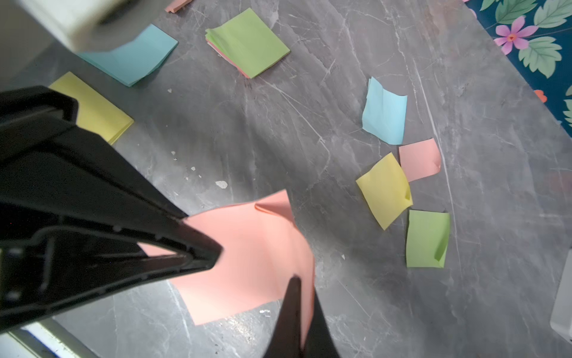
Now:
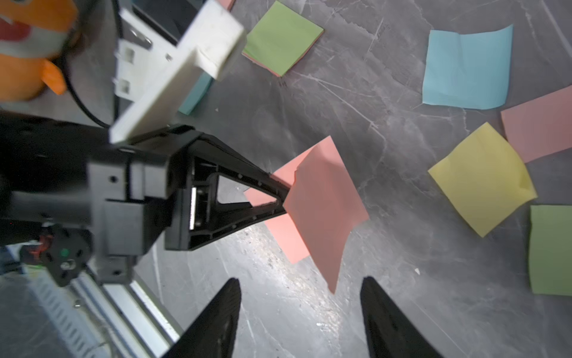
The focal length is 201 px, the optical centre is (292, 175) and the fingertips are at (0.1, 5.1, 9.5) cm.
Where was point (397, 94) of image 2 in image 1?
[340, 119]
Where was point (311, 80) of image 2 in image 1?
[275, 90]
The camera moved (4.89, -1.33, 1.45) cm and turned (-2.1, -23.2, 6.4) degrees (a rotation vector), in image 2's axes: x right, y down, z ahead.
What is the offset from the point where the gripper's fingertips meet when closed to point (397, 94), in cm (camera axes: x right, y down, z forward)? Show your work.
In image 1: (340, 119)
Lens distortion: small
With the camera's turn undone = (340, 119) rotated by (2.1, 23.2, -6.4) degrees = (433, 87)
Parallax in x = 433 - 397 = 36 px
Pixels from centre = 433 - 292 = 141 px
Depth = (focal length · move right - pixels from centre · move ahead) / parallax = (201 · 4.89 - 141 · 1.45) / 36 = (982.89 - 204.45) / 36 = 778.44 / 36 = 21.6 cm
Right of the camera ≈ 11.2 cm
Down from the camera ≈ -8.1 cm
From the fingertips = (right, down, depth) - fingertips = (11.2, -8.1, 21.6) - (0.1, 5.1, 9.5) = (11.1, -13.2, 12.1) cm
If I closed now, would that point be between the fingertips? no
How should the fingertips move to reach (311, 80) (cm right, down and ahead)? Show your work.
In image 1: (275, 90)
Lens distortion: small
With the camera's turn undone = (275, 90) rotated by (2.1, 23.2, -6.4) degrees = (348, 75)
Parallax in x = 348 - 311 = 37 px
Pixels from centre = 348 - 292 = 56 px
Depth = (focal length · move right - pixels from centre · move ahead) / parallax = (201 · 4.89 - 56 · 1.45) / 37 = (982.89 - 81.2) / 37 = 901.69 / 37 = 24.4 cm
Right of the camera ≈ 2.3 cm
Down from the camera ≈ -10.7 cm
From the fingertips = (right, down, depth) - fingertips = (2.3, -10.7, 24.4) - (0.1, 5.1, 9.5) = (2.2, -15.8, 14.9) cm
If I closed now, would that point be between the fingertips? no
